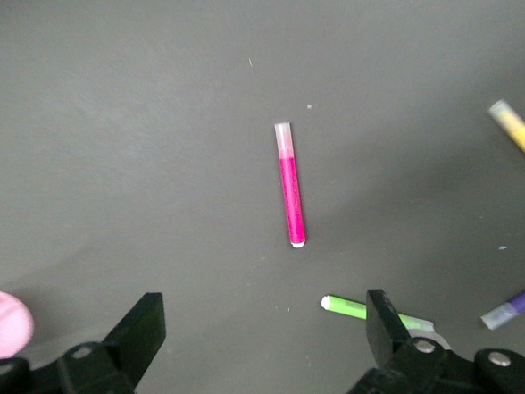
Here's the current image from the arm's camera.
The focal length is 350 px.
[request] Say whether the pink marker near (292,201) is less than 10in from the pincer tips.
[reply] Yes
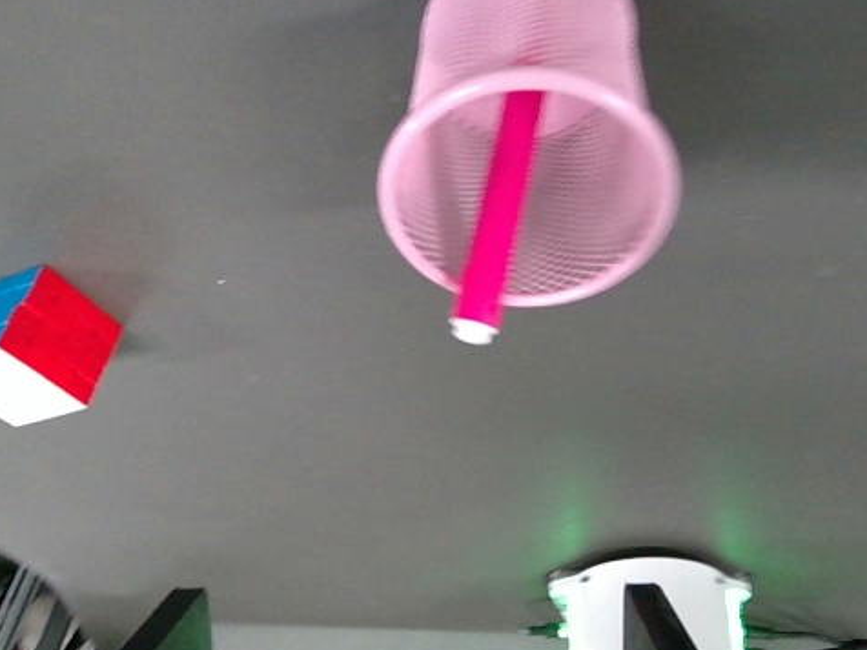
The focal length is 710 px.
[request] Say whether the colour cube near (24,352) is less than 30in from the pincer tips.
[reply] Yes
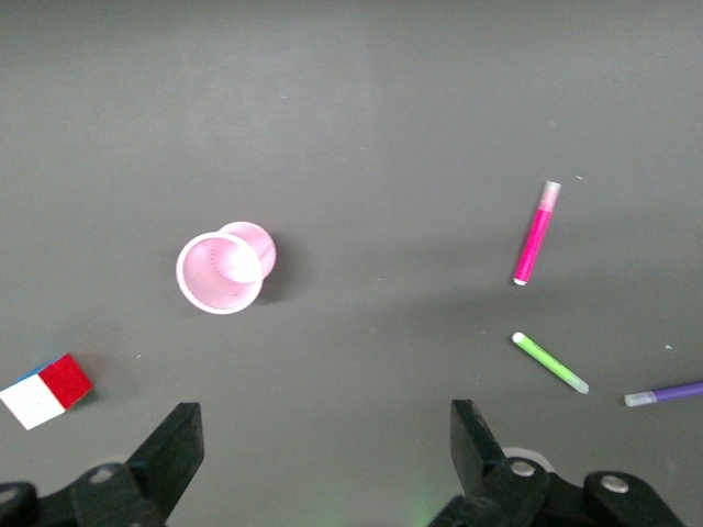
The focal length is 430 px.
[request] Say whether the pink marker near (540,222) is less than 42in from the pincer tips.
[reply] Yes
